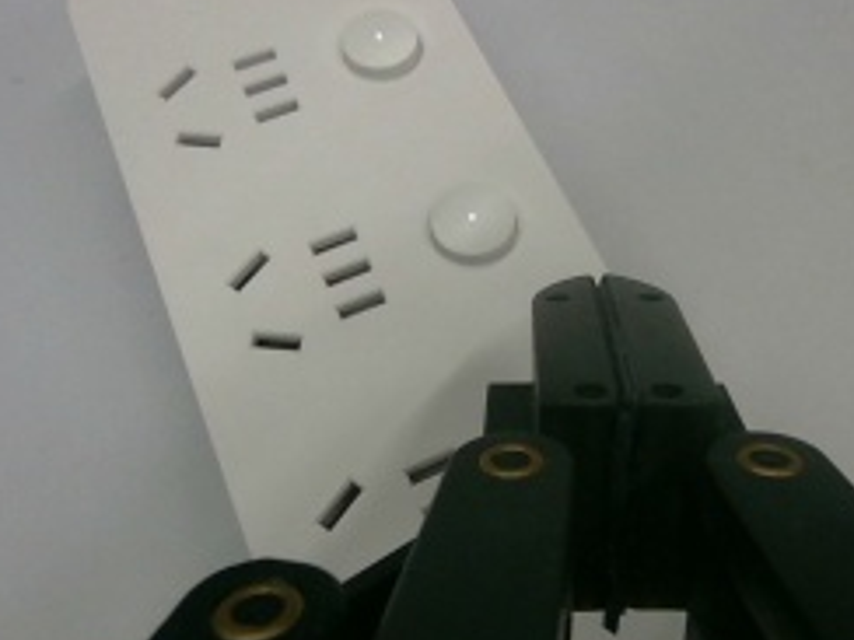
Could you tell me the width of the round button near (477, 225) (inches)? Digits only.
0.5
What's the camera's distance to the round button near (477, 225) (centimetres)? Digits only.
12.7
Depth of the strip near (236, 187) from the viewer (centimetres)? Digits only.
13.0
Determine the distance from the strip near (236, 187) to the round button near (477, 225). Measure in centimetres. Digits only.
4.2
